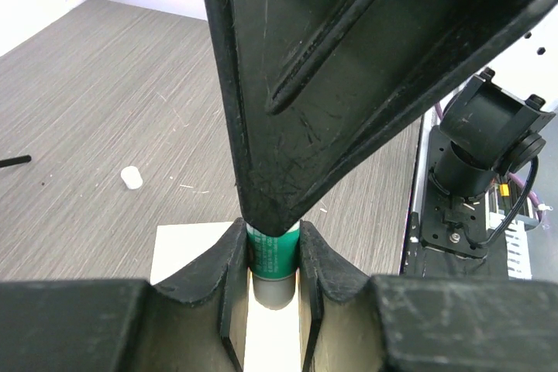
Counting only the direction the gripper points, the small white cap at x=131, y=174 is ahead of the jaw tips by 18.6 cm.
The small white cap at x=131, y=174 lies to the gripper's left.
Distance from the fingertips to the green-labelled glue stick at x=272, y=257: 5.0 cm.
